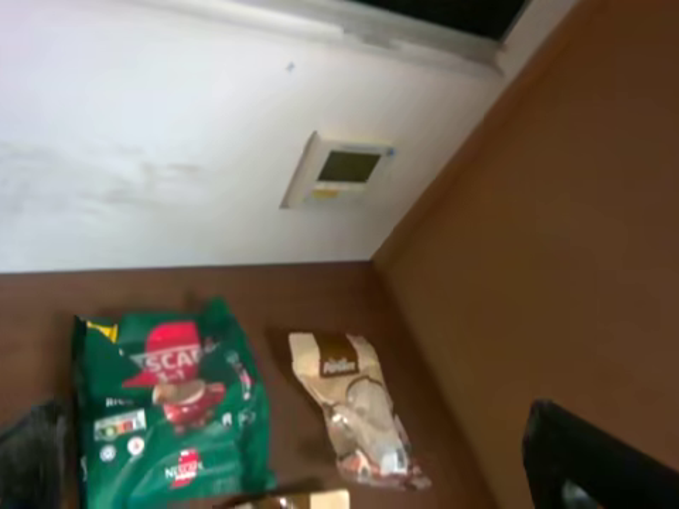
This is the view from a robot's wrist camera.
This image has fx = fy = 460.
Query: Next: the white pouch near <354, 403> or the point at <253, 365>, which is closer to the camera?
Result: the point at <253, 365>
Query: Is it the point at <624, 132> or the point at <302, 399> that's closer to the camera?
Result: the point at <624, 132>
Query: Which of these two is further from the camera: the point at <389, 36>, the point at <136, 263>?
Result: the point at <136, 263>
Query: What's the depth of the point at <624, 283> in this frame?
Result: 519 mm
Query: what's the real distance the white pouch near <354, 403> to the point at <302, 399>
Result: 70 mm
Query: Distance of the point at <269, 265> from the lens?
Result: 739 mm
